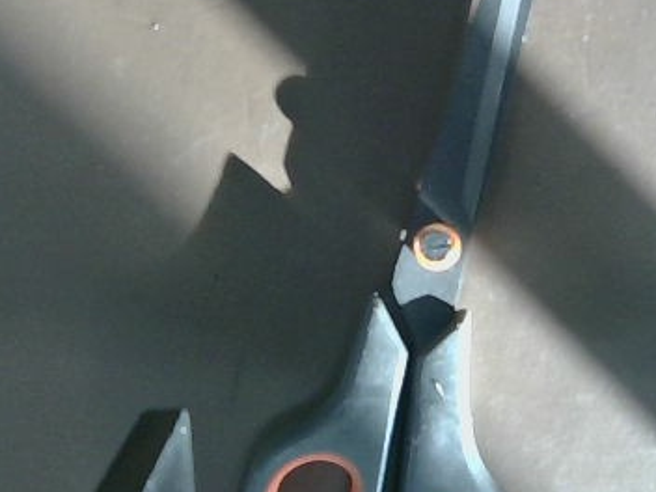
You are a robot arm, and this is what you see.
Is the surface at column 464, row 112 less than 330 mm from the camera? Yes.
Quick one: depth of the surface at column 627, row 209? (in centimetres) Approximately 18.8 cm.
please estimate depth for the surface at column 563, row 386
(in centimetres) Approximately 20.1 cm.
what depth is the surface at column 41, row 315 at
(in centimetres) Approximately 21.5 cm.
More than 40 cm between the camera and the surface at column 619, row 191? No.
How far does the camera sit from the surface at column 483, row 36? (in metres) Approximately 0.178 m.
